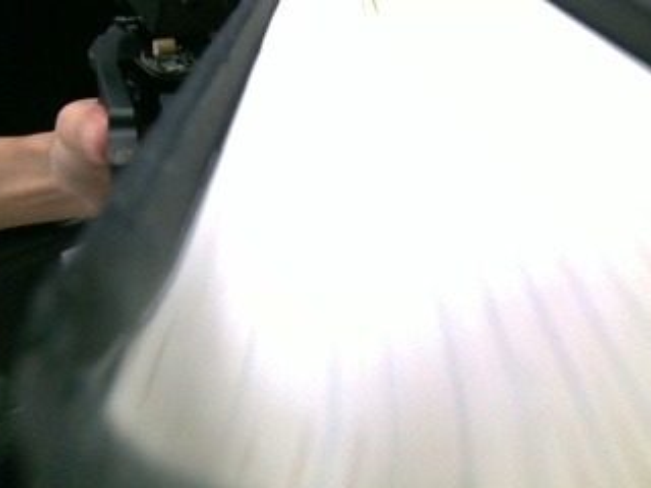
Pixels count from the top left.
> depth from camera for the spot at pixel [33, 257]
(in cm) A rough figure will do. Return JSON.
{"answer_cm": 35}
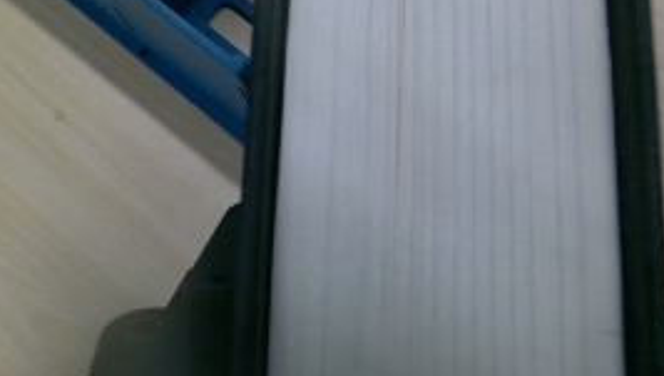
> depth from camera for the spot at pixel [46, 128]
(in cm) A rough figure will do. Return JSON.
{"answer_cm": 28}
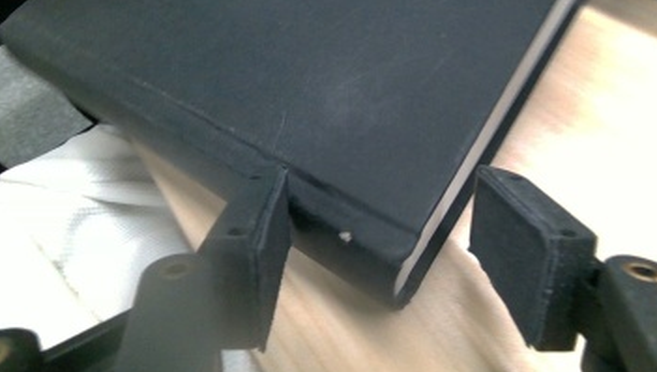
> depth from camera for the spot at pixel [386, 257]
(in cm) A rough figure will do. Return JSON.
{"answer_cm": 9}
